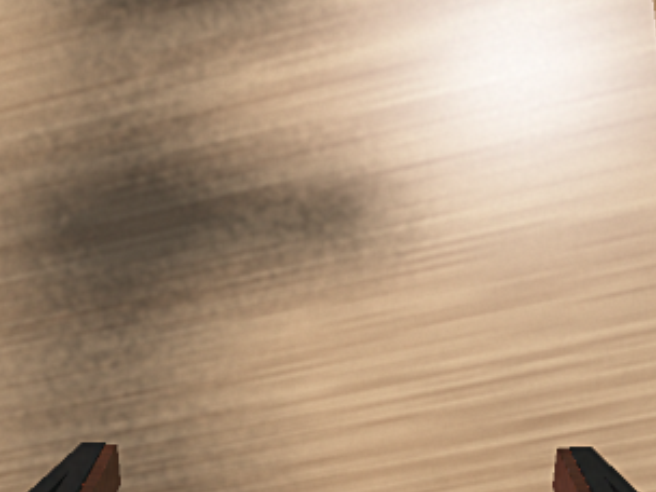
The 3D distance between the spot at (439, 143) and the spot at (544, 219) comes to 4.5 centimetres.
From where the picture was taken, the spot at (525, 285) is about 25.7 centimetres away.
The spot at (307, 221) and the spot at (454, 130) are 5.9 centimetres apart.
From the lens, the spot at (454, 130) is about 24.3 centimetres away.
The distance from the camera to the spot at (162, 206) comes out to 25.7 centimetres.
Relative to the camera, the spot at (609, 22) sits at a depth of 23.0 centimetres.
